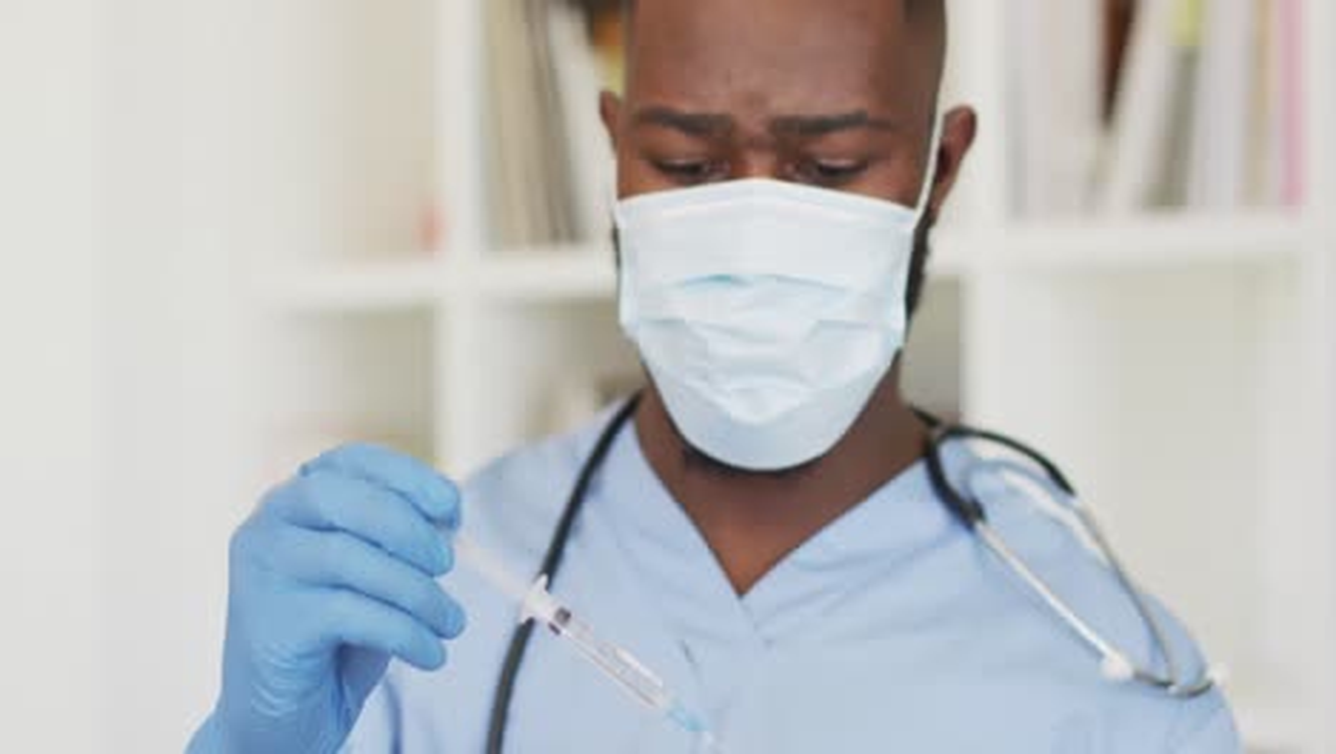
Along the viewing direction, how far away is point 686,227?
Estimated at 1.36 metres.
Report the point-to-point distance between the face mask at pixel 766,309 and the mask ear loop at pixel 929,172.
I get 0.13 metres.
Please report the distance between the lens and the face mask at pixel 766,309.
Its depth is about 1.36 metres.
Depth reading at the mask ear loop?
It's about 1.42 metres away.
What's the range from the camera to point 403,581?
Around 1.23 metres.
